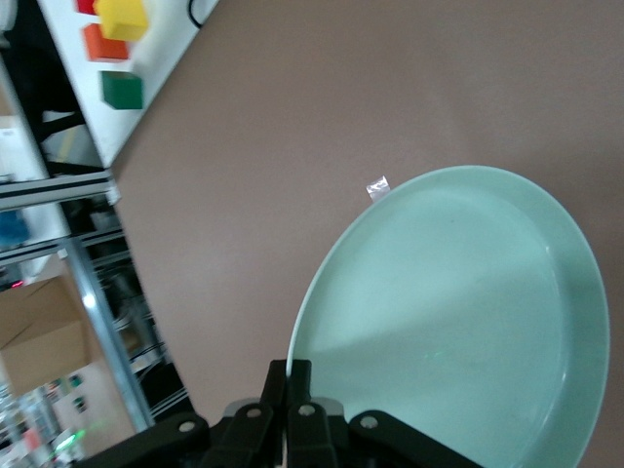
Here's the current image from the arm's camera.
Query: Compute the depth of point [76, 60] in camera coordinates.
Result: It's roughly 73.2 cm from the lens.
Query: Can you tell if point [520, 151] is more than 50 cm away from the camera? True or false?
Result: False.
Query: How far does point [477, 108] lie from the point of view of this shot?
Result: Point [477, 108] sits about 27.5 cm away.
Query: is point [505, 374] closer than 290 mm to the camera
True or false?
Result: True.
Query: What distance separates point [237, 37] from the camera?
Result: Looks like 41.9 cm.
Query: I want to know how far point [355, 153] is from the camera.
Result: Close to 35.7 cm.
